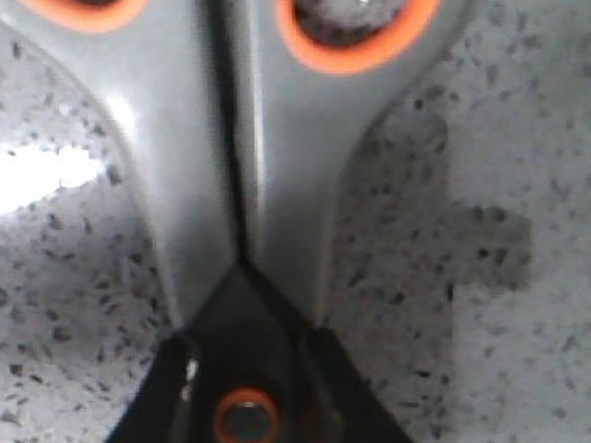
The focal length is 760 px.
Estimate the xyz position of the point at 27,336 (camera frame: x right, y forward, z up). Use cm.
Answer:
(-4.3, 12.0, -1.8)

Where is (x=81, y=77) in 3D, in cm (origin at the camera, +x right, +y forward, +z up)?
(-2.8, 9.9, 1.9)

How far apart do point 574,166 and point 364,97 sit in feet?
0.123

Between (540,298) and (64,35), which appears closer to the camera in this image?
(64,35)

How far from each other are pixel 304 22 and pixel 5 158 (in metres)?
0.049

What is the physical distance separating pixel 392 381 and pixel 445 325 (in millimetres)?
13

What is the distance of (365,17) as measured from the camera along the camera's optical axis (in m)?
0.110

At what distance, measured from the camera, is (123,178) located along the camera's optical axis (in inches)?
4.50

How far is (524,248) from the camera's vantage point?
0.411 feet

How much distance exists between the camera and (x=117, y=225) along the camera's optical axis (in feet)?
0.381

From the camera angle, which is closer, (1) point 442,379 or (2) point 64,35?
(2) point 64,35

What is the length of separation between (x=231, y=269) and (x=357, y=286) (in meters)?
0.023

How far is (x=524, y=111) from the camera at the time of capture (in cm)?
11.9

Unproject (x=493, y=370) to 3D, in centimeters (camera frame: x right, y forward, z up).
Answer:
(3.2, 13.1, -2.4)

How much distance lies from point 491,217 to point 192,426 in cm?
5.7

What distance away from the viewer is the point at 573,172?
122 millimetres

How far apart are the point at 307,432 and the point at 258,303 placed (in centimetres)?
2.6

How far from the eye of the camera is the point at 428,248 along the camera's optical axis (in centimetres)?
12.3

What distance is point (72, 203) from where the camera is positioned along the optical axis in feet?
0.375

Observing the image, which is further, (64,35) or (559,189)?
(559,189)

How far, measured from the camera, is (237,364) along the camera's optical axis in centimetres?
11.0
